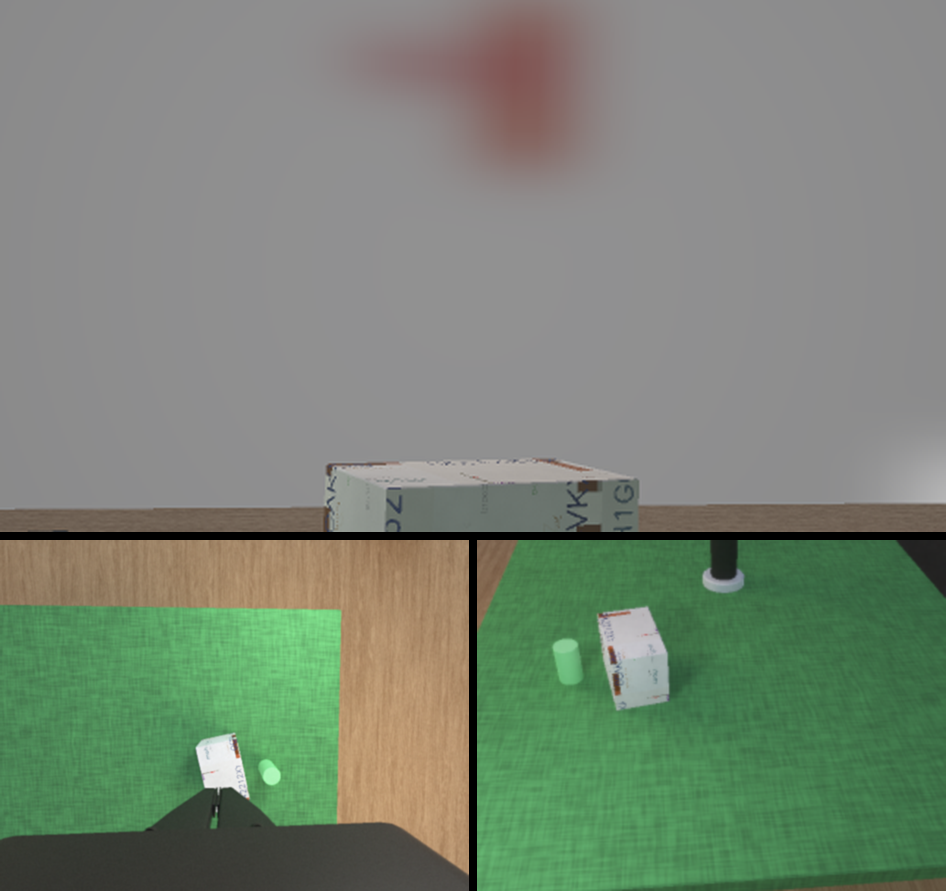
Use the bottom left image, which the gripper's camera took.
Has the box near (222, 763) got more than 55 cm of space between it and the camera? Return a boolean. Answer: False
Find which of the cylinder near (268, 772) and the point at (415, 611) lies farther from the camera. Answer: The point at (415, 611)
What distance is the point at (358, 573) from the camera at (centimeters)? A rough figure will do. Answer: About 115 cm
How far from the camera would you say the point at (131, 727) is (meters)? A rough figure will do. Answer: About 0.47 m
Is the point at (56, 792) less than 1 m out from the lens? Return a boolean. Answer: True
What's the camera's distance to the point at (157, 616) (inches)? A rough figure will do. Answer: About 18 in
